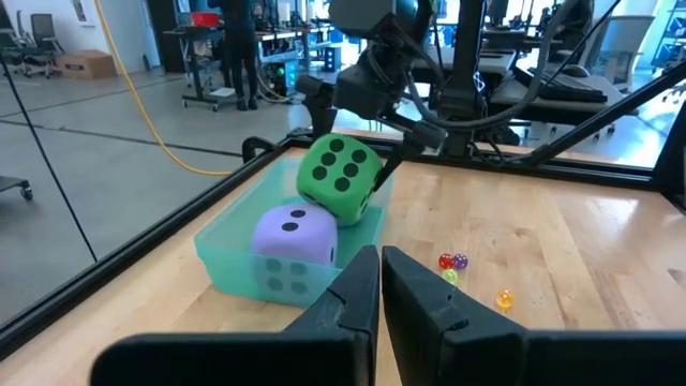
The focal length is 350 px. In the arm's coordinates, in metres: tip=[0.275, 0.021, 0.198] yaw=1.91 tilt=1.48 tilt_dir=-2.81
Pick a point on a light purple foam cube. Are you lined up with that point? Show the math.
Light purple foam cube: at (295, 233)
Where the gripper would land if it went straight down: below the image
Offset right in the image ≈ -0.058 m
Offset up in the image ≈ 0.215 m
Image right, in the arm's axes = (cos(yaw), sin(yaw)) = (cos(1.91), sin(1.91)) = (-0.333, 0.943)
Image up, in the arm's axes = (-sin(yaw), cos(yaw)) = (-0.943, -0.333)
Move = offset right · image right + offset up · image up = -0.058 · (-0.333, 0.943) + 0.215 · (-0.943, -0.333) = (-0.183, -0.126) m
Goal = tip + move = (0.275, 0.021) + (-0.183, -0.126) = (0.092, -0.105) m
Distance to move = √((-0.183)² + (-0.126)²) = 0.222 m
Lined up (within 0.02 m)? 0.222 ≥ 0.02, so no
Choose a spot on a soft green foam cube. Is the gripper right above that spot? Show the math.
Soft green foam cube: at (338, 178)
Where the gripper would land if it went straight down: below the image
Offset right in the image ≈ -0.016 m
Offset up in the image ≈ 0.291 m
Image right, in the arm's axes = (cos(yaw), sin(yaw)) = (cos(1.91), sin(1.91)) = (-0.333, 0.943)
Image up, in the arm's axes = (-sin(yaw), cos(yaw)) = (-0.943, -0.333)
Move = offset right · image right + offset up · image up = -0.016 · (-0.333, 0.943) + 0.291 · (-0.943, -0.333) = (-0.269, -0.112) m
Goal = tip + move = (0.275, 0.021) + (-0.269, -0.112) = (0.006, -0.091) m
Distance to move = √((-0.269)² + (-0.112)²) = 0.291 m
Lined up (within 0.02 m)? 0.291 ≥ 0.02, so no
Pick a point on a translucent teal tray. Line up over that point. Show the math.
Translucent teal tray: at (232, 252)
Where the gripper would land if it went straight down: below the image
Offset right in the image ≈ -0.116 m
Offset up in the image ≈ 0.189 m
Image right, in the arm's axes = (cos(yaw), sin(yaw)) = (cos(1.91), sin(1.91)) = (-0.333, 0.943)
Image up, in the arm's axes = (-sin(yaw), cos(yaw)) = (-0.943, -0.333)
Move = offset right · image right + offset up · image up = -0.116 · (-0.333, 0.943) + 0.189 · (-0.943, -0.333) = (-0.140, -0.172) m
Goal = tip + move = (0.275, 0.021) + (-0.140, -0.172) = (0.135, -0.151) m
Distance to move = √((-0.140)² + (-0.172)²) = 0.222 m
Already lined up (within 0.02 m)? 0.222 ≥ 0.02, so no
